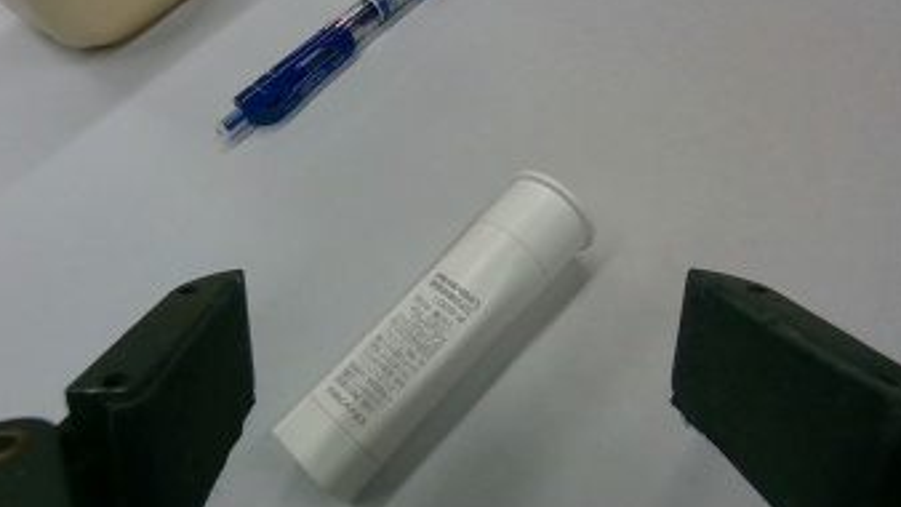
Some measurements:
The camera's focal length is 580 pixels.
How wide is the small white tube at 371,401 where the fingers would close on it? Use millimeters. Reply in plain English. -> In reality, the small white tube at 371,401 is 21 millimeters wide.
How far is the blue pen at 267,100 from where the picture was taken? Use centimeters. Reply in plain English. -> The blue pen at 267,100 appears at a camera distance of 20.3 centimeters.
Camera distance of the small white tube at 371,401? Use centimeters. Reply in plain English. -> The depth of the small white tube at 371,401 is 12.5 centimeters.
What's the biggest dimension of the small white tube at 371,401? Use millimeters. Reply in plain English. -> The estimated length of the small white tube at 371,401 is 87 millimeters.
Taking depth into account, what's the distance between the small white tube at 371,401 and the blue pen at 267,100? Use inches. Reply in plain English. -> The segment joining the small white tube at 371,401 and the blue pen at 267,100 has a length of 4.9 inches.
